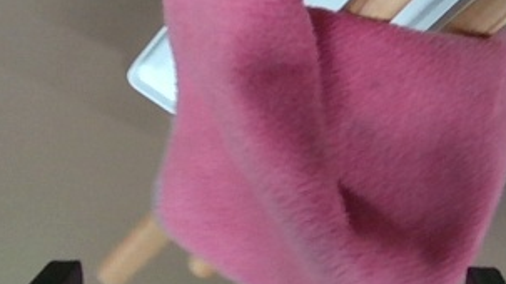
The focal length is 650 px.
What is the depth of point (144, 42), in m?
0.37
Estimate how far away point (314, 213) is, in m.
0.17
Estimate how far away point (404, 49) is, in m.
0.20
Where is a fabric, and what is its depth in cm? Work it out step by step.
Location: (341, 149)
Endpoints: (167, 25), (487, 227)
Size in pixels = √((487 - 167)² + (227 - 25)²) = 378 px
True size ≈ 12.5 cm
Depth = focal length × true size / size in pixels = 650 × 12.5 / 378 = 21.5 cm
